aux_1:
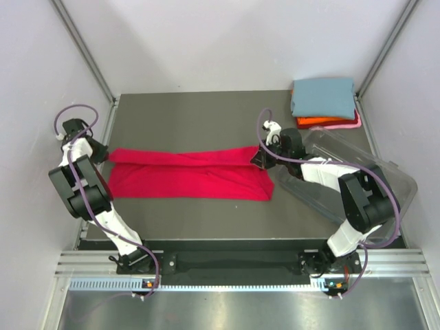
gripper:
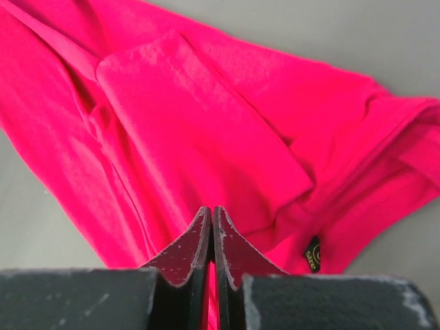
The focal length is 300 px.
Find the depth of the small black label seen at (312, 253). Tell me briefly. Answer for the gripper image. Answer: Looks like 7.1 in.
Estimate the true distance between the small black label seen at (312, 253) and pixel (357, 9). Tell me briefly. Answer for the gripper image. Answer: Best guess: 6.3 in.
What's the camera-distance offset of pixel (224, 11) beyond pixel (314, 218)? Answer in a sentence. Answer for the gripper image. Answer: That's about 2.3 in.
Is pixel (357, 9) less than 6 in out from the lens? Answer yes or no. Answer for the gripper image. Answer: No.
